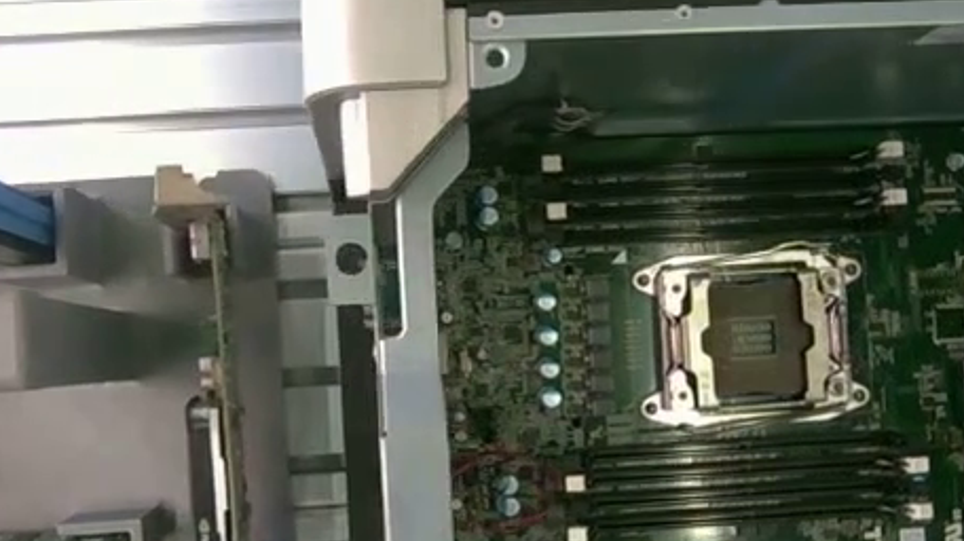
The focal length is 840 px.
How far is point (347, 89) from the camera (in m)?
0.216
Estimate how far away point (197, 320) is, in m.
0.370
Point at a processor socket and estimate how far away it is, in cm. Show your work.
Position in the image: (753, 345)
Opposite edges: (660, 342), (846, 330)
Size in the image = √((846 − 660)² + (342 − 330)²) = 186 px
Actual size ≈ 8.3 cm
Depth = focal length × actual size ÷ size in the image = 840 × 8.3 ÷ 186 = 37.5 cm
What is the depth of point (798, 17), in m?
0.219
